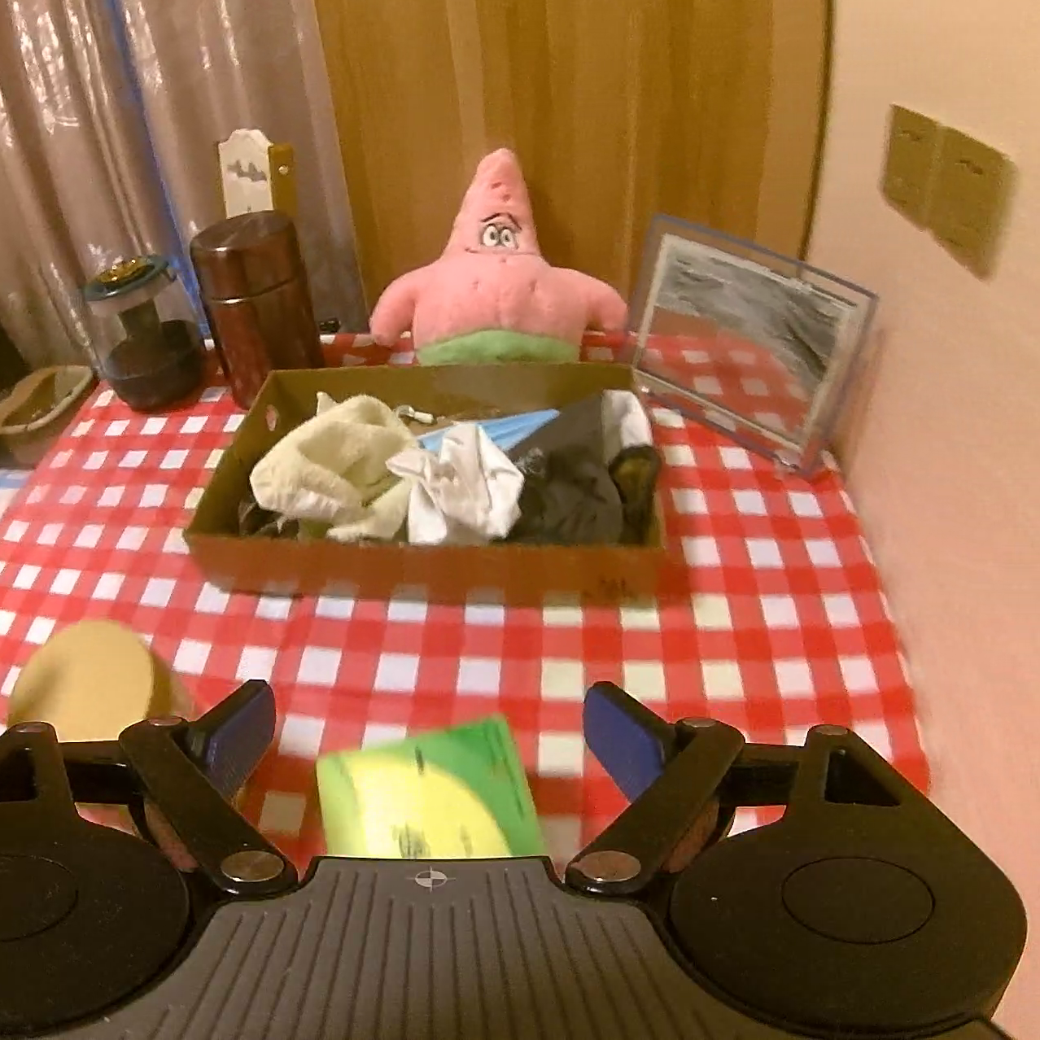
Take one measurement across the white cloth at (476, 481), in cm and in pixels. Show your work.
True size ≈ 8.3 cm
Opposite edges: (409, 502), (518, 469)
Size in the image = √((518 − 409)² + (502 − 469)²) = 114 px
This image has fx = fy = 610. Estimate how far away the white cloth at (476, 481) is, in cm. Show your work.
Depth = focal length × true size / size in the image = 610 × 8.3 / 114 = 44.4 cm
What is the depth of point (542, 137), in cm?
49.7
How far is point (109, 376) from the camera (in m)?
0.612
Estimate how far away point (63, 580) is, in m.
0.488
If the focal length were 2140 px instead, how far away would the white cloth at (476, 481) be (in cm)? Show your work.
Depth = focal length × true size / size in the image = 2140 × 8.3 / 114 = 155.8 cm
